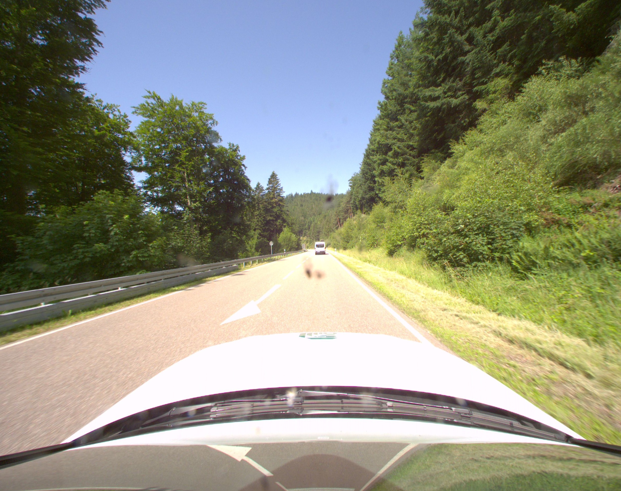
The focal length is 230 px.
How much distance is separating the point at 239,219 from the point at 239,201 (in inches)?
172

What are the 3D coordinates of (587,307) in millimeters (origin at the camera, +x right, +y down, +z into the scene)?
(5058, 1154, 4315)

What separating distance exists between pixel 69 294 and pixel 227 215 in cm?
3990

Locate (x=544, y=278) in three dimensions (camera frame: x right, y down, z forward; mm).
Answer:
(5728, 853, 5786)

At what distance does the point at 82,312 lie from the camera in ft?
19.5

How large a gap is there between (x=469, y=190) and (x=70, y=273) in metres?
18.6

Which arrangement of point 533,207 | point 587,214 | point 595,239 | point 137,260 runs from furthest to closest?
point 137,260 → point 533,207 → point 587,214 → point 595,239

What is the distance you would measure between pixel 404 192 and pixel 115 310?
27.0 m

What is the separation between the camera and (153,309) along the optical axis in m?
6.11

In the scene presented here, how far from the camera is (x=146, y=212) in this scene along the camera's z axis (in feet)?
35.4

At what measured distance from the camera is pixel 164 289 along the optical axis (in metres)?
8.99

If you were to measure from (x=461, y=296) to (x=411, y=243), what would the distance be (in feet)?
28.8

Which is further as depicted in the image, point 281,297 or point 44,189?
point 44,189

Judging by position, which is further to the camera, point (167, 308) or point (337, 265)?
point (337, 265)

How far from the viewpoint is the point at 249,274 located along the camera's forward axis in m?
13.8

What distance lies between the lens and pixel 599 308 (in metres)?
4.17

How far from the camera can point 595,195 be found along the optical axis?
22.5 feet

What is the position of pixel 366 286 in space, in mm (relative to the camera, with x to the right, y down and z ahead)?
(1971, 1589, 8909)

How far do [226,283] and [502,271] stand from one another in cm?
1014

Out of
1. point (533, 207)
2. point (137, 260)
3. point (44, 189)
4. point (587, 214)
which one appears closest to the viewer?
point (587, 214)

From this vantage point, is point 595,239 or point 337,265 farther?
point 337,265

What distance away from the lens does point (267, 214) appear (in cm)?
7619

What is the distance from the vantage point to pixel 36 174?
34.5 ft
